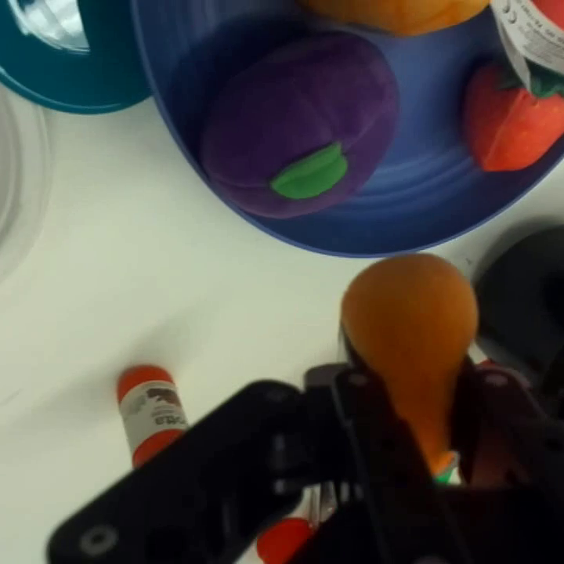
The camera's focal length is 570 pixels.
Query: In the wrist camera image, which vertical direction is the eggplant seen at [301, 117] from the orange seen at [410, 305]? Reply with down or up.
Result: up
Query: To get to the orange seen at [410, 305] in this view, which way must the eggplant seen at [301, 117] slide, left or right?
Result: right
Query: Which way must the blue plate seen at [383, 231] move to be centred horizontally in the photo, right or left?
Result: left
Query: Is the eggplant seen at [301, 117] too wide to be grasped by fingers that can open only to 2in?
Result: Yep.
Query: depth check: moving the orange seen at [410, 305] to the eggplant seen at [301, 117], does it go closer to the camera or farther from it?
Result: farther
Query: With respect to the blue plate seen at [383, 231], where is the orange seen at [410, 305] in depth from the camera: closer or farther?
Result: closer
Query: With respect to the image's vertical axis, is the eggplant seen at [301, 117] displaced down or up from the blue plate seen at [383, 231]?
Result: up
